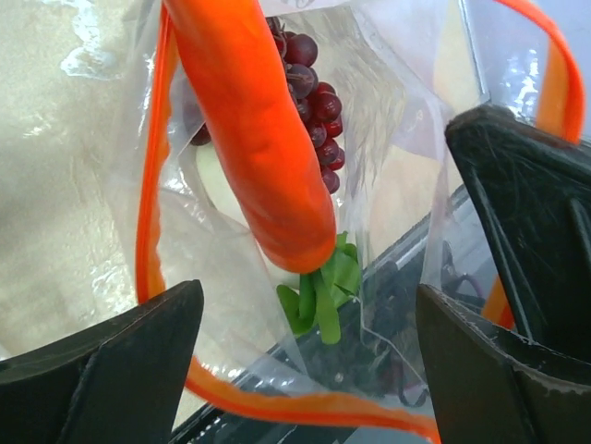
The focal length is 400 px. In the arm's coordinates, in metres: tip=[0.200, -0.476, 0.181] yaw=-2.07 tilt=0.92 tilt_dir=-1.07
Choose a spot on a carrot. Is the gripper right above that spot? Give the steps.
Carrot: at (304, 227)
Going straight down, the gripper lands at: (179, 237)
Error right in the picture: about 0.019 m
Error up in the picture: about 0.019 m
Picture right, in the arm's axes = (cos(yaw), sin(yaw)) = (cos(-2.07), sin(-2.07)) = (-0.479, -0.878)
Picture up, in the arm's axes = (-sin(yaw), cos(yaw)) = (0.878, -0.479)
Move = error right * picture right + error up * picture up = 0.019 * (-0.479, -0.878) + 0.019 * (0.878, -0.479) = (0.008, -0.026) m
Target = tip + move = (0.200, -0.476) + (0.008, -0.026) = (0.208, -0.502) m
Distance to move = sqrt(0.008^2 + (-0.026)^2) = 0.027 m
Lined up (within 0.02 m)? 0.027 >= 0.02, so no
